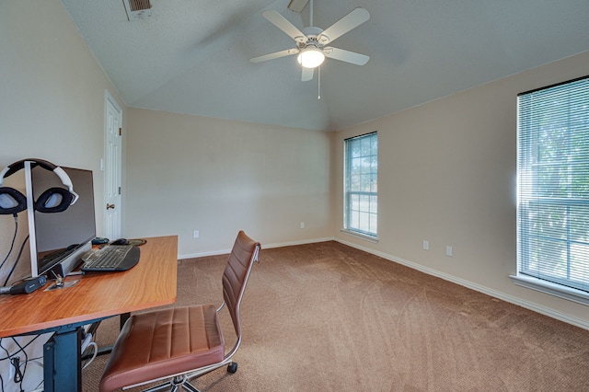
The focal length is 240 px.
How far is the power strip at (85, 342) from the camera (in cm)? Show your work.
Edges: (88, 333), (81, 354)
True span ≈ 14.3 cm
Span in the image = √((88 − 81)² + (354 − 333)²) = 22 px
Distance = focal length × true span / span in the image = 240 × 14.3 / 22 = 156.0 cm
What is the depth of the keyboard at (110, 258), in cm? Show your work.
Edges: (84, 259), (139, 259)
True span ≈ 30.3 cm
Span in the image = 139 − 84 = 55 px
Distance = focal length × true span / span in the image = 240 × 30.3 / 55 = 132.2 cm
